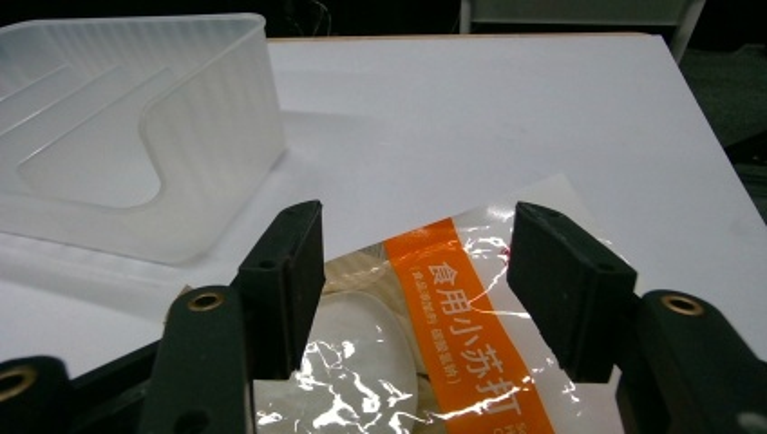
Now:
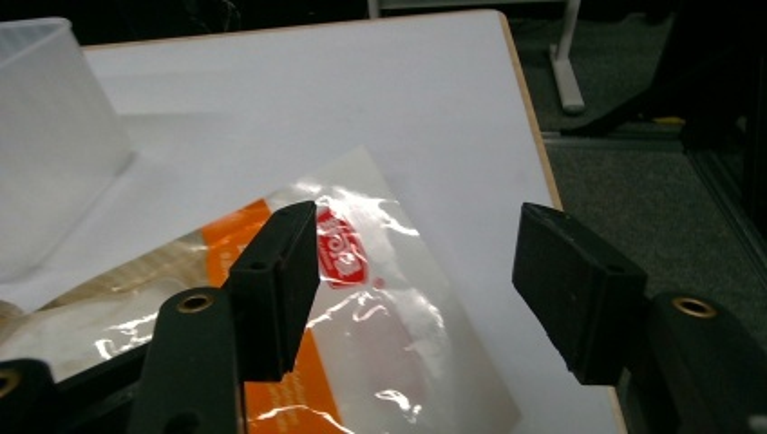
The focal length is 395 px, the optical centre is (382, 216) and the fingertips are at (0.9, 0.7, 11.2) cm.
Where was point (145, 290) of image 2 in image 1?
[335, 301]
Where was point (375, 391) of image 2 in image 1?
out of view
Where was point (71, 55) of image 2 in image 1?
[262, 51]
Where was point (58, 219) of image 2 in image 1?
[226, 210]
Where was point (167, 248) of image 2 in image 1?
[349, 258]
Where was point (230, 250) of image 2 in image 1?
[421, 269]
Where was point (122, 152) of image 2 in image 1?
[279, 148]
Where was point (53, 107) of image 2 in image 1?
[242, 100]
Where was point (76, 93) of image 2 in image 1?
[259, 87]
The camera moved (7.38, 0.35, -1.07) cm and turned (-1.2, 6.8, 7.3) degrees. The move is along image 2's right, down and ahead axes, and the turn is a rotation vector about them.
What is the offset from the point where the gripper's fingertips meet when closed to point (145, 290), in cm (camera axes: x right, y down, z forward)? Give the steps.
In image 1: (335, 301)
Lens distortion: small
Corrected for the turn = (335, 301) rotated by (1.2, -6.8, -7.3) degrees = (298, 302)
Parallax in x = 298 - 145 = 153 px
Pixels from centre = 298 - 382 = -84 px
Depth = (focal length · move right - pixels from centre · move ahead) / parallax = (395 · 7.38 - (-84) · (-1.07)) / 153 = (2915.1 - 89.88) / 153 = 2825.22 / 153 = 18.5 cm
Right of the camera = (x - centre x) · depth / focal length = (145 - 382) · 18.5 / 395 = -11.1 cm
Down from the camera = (y - centre y) · depth / focal length = (290 - 216) · 18.5 / 395 = 3.5 cm
Offset = (right, down, depth) - fingertips = (-11.1, 3.5, 18.5) - (0.9, 0.7, 11.2) = (-12.0, 2.8, 7.3) cm
Would the fingertips close on that exact spot? no
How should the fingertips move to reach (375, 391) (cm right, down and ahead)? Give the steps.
In image 1: out of view, so can't triangulate
Estimated depth ≈ 14.9 cm
Right of the camera = (x - centre x) · depth / focal length = (375 - 382) · 14.9 / 395 = -0.3 cm
Down from the camera = (y - centre y) · depth / focal length = (391 - 216) · 14.9 / 395 = 6.6 cm
Offset = (right, down, depth) - fingertips = (-0.3, 6.6, 14.9) - (0.9, 0.7, 11.2) = (-1.2, 5.9, 3.7) cm
Would the fingertips close on that exact spot? no
